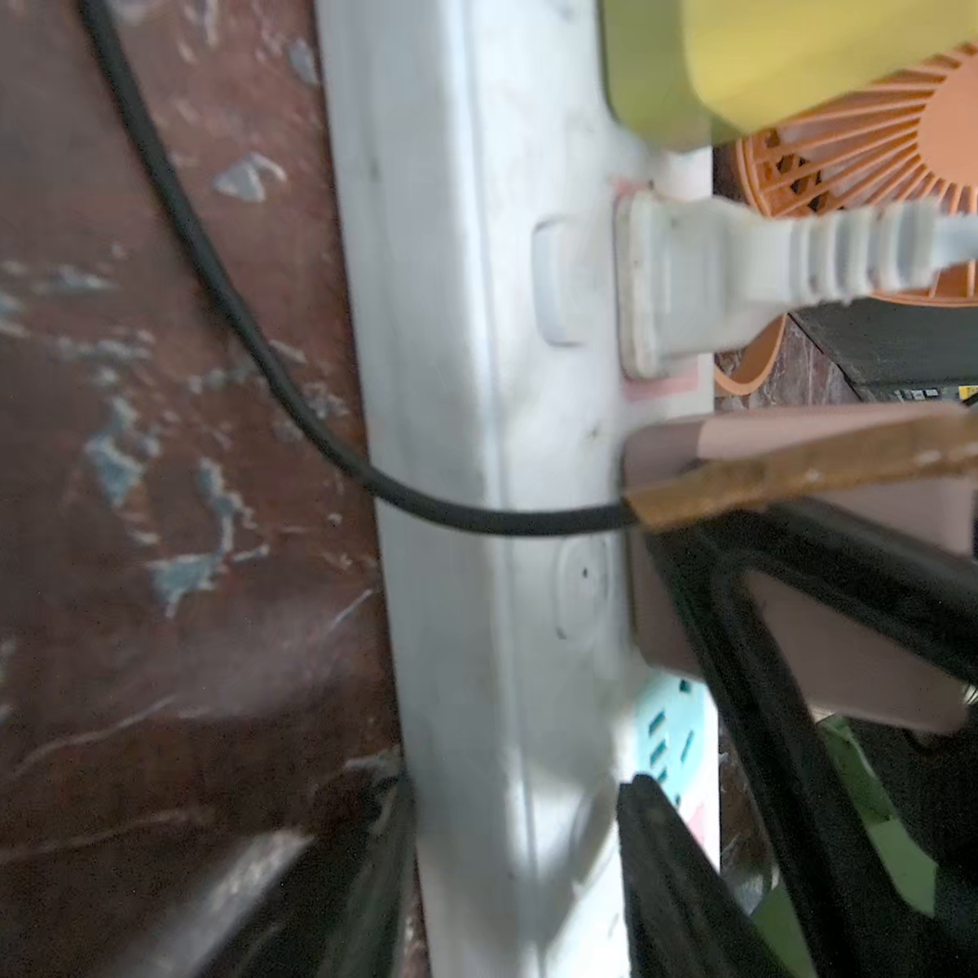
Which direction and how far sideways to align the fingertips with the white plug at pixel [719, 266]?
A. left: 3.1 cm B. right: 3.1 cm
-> B
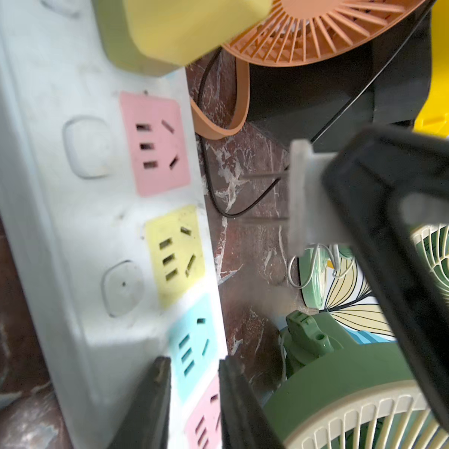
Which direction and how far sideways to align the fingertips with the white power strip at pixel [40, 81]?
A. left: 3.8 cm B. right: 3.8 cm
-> A
